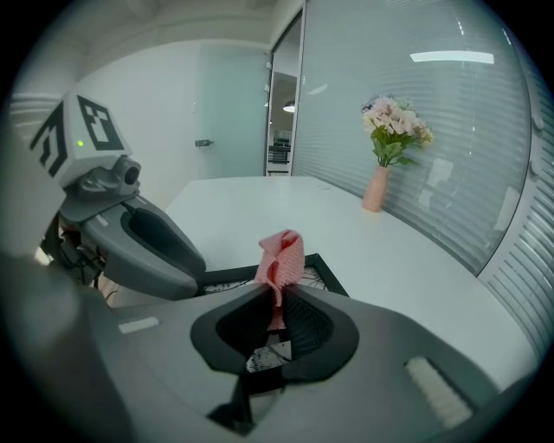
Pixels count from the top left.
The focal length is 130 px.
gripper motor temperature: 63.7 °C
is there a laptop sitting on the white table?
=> no, there's no laptop on the table.
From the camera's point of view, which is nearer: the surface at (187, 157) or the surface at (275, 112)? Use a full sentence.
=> Between the surface at (187, 157) and the surface at (275, 112), the lens is nearest to the surface at (187, 157).
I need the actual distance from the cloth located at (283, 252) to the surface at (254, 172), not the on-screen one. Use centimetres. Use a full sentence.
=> Going straight from the cloth located at (283, 252) to the surface at (254, 172) covers 185.9 centimetres.
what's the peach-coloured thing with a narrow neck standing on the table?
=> a vase
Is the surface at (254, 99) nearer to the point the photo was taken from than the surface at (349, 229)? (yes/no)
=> No.
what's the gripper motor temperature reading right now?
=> 63.7 °C
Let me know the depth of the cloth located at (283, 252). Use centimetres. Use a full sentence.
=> Looking through the camera, the cloth located at (283, 252) is about 11.2 centimetres away.
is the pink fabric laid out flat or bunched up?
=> it's bunched up in the gripper.
